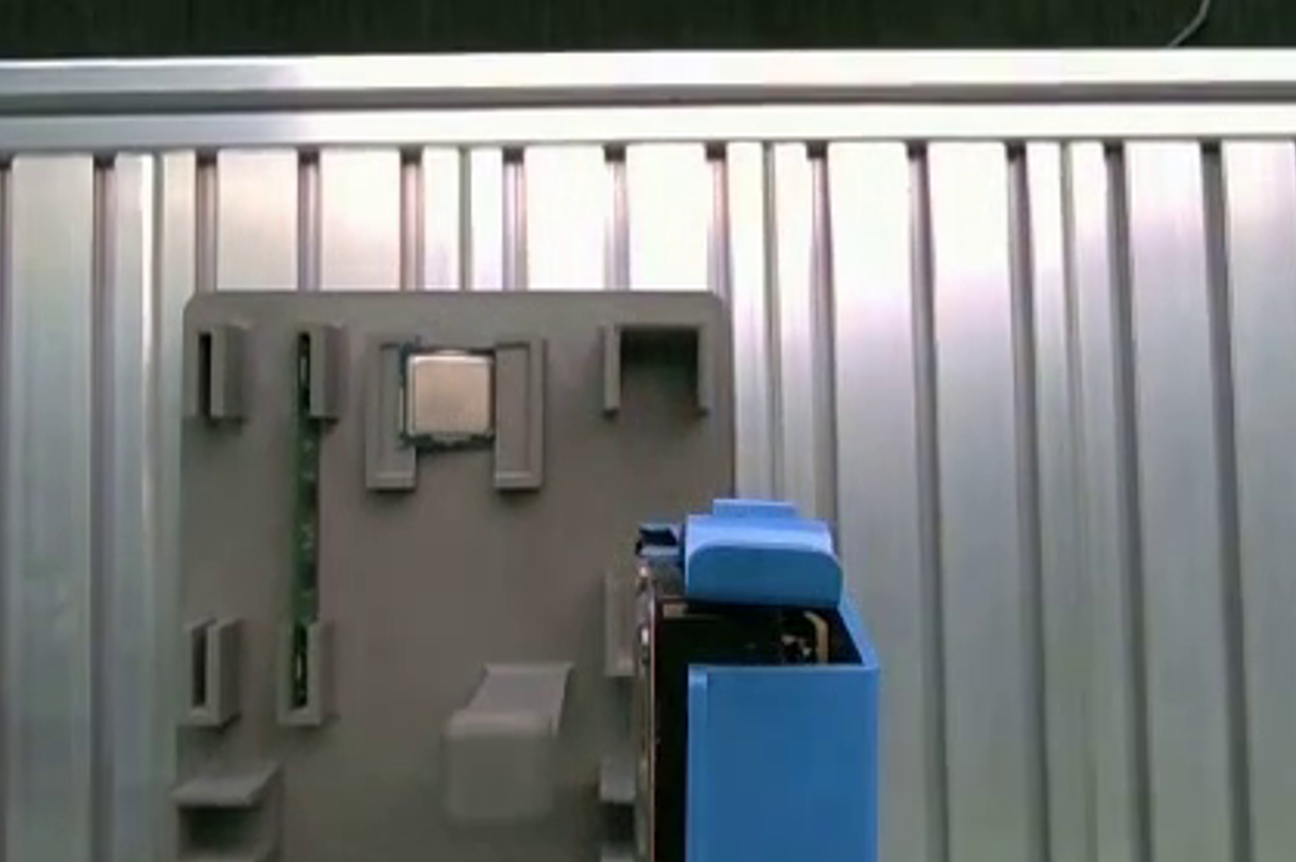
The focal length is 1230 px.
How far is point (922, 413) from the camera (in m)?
0.475
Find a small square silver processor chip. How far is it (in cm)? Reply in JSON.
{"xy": [448, 386], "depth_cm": 45.2}
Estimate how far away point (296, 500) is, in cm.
45.1
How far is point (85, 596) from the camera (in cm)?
45.9
